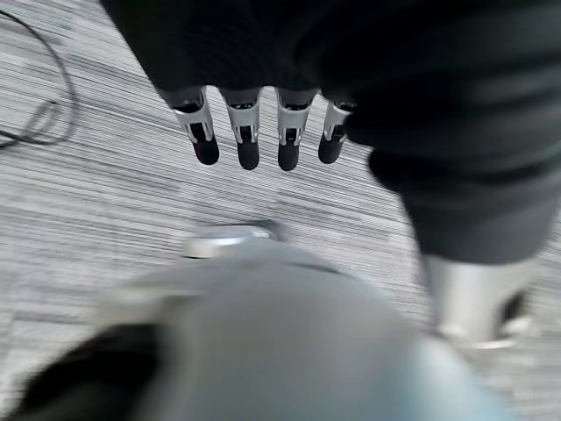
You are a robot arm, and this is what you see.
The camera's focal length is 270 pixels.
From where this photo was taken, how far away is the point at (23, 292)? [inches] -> 19.9 in
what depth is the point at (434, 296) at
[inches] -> 3.6 in
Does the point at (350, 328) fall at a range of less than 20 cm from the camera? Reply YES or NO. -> YES
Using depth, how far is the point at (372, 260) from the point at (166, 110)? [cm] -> 59.3 cm
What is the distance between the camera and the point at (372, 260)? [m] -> 0.703 m
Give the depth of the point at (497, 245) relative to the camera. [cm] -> 6.4 cm
